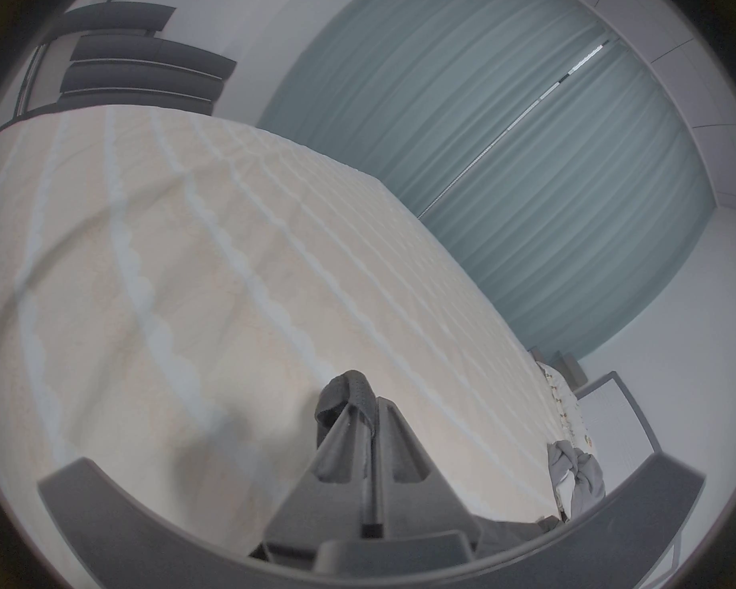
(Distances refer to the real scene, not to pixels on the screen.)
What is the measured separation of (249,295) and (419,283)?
314mm

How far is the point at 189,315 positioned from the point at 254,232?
0.11 meters

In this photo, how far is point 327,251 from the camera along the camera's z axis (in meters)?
0.24

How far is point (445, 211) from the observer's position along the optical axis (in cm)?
120.5

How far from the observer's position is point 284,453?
0.09m

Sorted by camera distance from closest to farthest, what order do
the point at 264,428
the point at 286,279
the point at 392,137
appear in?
the point at 264,428, the point at 286,279, the point at 392,137

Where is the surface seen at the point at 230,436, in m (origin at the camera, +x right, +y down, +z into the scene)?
(-0.068, 0.070, 0.078)

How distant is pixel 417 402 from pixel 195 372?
0.580 ft

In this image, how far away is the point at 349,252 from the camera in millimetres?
281

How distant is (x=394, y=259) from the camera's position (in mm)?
383

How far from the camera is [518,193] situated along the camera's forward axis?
1.00m

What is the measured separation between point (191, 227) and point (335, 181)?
42.2 cm

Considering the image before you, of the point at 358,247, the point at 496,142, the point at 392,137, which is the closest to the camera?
the point at 358,247

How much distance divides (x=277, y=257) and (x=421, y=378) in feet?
0.62

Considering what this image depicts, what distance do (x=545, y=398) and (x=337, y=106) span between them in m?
2.10

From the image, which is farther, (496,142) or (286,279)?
(496,142)

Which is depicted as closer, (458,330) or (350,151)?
(458,330)

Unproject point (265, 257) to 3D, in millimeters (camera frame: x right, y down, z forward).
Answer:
(-90, -33, 170)

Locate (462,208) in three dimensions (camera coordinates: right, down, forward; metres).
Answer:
(0.583, -0.532, 1.161)

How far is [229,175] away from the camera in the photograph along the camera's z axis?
0.20 m

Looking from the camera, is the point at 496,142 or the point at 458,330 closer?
the point at 458,330

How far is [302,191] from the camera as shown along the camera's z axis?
311mm

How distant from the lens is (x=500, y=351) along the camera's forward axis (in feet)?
1.75
